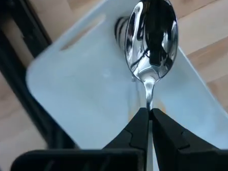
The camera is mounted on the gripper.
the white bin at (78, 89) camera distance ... 24.2 centimeters
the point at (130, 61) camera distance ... 11.1 centimeters
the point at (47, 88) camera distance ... 18.6 centimeters
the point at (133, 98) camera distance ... 23.9 centimeters
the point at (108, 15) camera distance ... 21.7 centimeters
